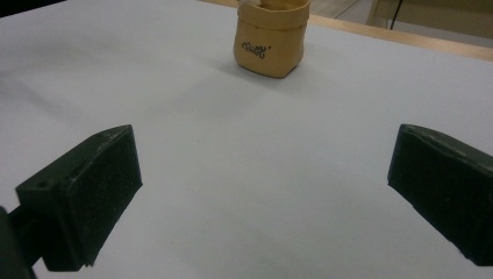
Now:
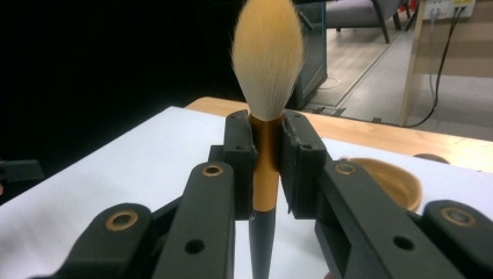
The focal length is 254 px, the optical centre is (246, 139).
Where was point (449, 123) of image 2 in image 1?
hidden
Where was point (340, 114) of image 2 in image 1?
hidden
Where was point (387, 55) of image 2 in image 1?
[358, 5]
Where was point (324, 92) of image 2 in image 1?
hidden
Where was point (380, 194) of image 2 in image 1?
on the gripper
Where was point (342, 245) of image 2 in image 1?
on the gripper
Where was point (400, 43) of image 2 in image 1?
out of view
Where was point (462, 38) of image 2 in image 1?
out of view
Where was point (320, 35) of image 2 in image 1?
out of view
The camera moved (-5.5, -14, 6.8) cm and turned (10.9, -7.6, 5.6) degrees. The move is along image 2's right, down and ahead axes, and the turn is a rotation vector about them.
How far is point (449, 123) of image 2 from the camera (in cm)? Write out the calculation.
In image 1: hidden, so can't triangulate
Estimated depth ≈ 151.5 cm
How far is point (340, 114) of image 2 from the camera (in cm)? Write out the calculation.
In image 1: hidden, so can't triangulate
Estimated depth ≈ 178.6 cm
